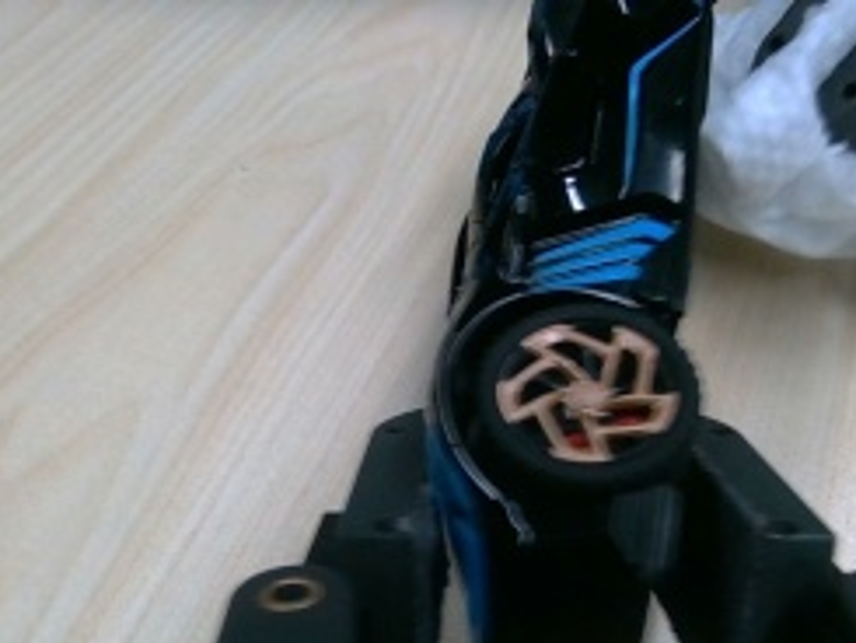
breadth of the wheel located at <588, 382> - 0.023 m
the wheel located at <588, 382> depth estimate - 0.080 m
